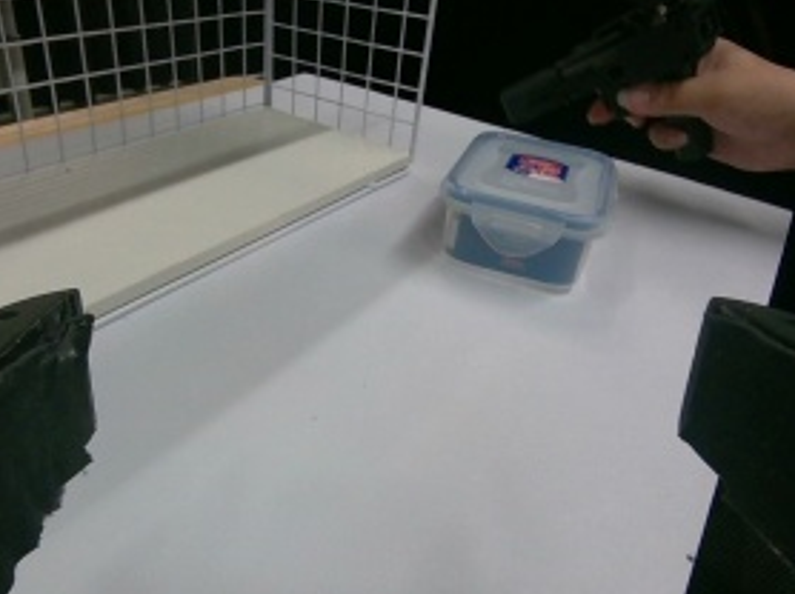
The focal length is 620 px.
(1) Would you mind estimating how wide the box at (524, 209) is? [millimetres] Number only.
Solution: 89
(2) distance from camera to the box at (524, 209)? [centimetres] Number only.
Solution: 34
